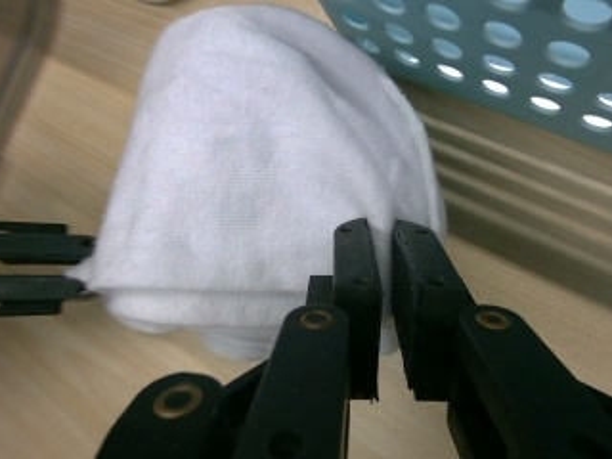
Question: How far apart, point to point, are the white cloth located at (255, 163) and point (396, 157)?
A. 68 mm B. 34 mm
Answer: B

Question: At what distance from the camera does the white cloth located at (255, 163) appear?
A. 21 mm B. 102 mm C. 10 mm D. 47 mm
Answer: B

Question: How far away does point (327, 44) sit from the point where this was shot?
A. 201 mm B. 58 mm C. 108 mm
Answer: C

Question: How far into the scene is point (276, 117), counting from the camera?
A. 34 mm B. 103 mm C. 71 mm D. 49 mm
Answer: B

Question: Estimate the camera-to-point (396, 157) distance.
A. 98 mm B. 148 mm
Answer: A

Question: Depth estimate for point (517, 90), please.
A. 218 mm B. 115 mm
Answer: B

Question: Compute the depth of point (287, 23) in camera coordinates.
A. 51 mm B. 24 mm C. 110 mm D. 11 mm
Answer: C

